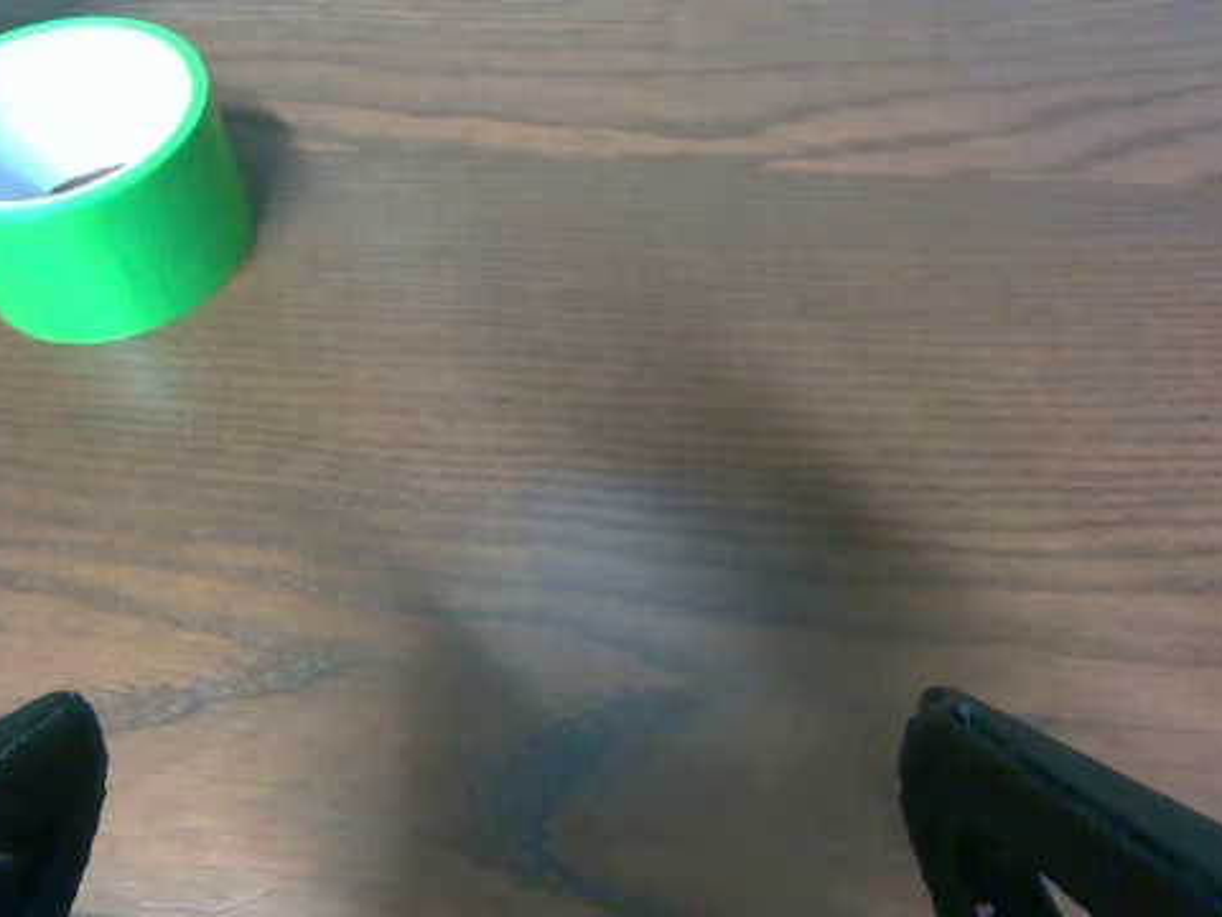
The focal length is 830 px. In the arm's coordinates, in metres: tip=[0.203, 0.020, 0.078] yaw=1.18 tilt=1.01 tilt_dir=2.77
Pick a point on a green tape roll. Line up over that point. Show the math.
Green tape roll: pixel (57, 161)
Going straight down, the gripper lands at: (507, 862)
Offset right in the image: about -0.148 m
Offset up in the image: about 0.204 m
Image right, in the arm's axes = (cos(yaw), sin(yaw)) = (cos(1.18), sin(1.18)) = (0.381, 0.925)
Image up, in the arm's axes = (-sin(yaw), cos(yaw)) = (-0.925, 0.381)
Move = offset right * image right + offset up * image up = -0.148 * (0.381, 0.925) + 0.204 * (-0.925, 0.381) = (-0.245, -0.059) m
Goal = tip + move = (0.203, 0.020) + (-0.245, -0.059) = (-0.042, -0.039) m
Distance to move = sqrt((-0.245)^2 + (-0.059)^2) = 0.252 m
Already lined up (within 0.02 m)? 0.252 >= 0.02, so no
